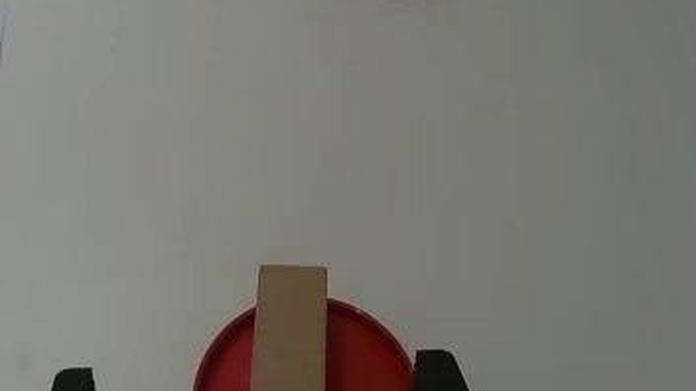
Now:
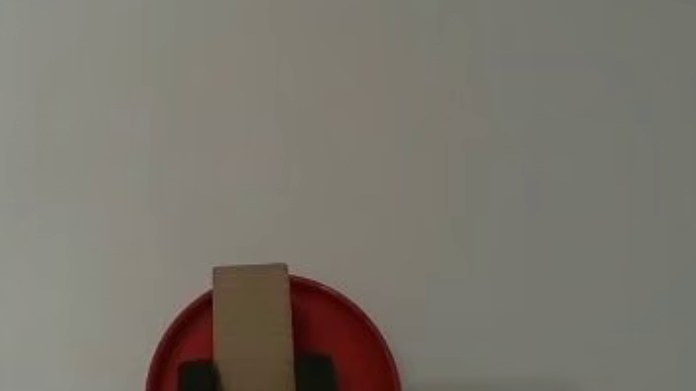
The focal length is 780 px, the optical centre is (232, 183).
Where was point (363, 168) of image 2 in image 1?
[422, 196]
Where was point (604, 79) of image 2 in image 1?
[645, 140]
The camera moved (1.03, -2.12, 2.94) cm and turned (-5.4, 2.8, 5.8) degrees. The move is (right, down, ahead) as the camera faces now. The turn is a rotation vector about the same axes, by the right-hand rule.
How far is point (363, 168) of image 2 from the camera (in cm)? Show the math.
In image 1: (422, 196)
Lens distortion: small
Without the rotation = (422, 196) rotated by (5.4, -2.8, -5.8) degrees = (379, 105)
Disparity in y = 105 - 168 = -63 px
Pixels from centre = 105 - 183 = -78 px
Depth = (focal length * move down - pixels from centre * move ahead) / disparity = (780 * (-2.12) - (-78) * 2.94) / (-63) = (-1653.6 - (-229.32)) / (-63) = -1424.28 / (-63) = 22.6 cm
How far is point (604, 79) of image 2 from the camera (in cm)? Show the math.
In image 1: (645, 140)
Lens distortion: small
Without the rotation = (645, 140) rotated by (5.4, -2.8, -5.8) degrees = (592, 28)
Disparity in y = 28 - 79 = -51 px
Pixels from centre = 28 - 183 = -155 px
Depth = (focal length * move down - pixels from centre * move ahead) / disparity = (780 * (-2.12) - (-155) * 2.94) / (-51) = (-1653.6 - (-455.7)) / (-51) = -1197.9 / (-51) = 23.5 cm
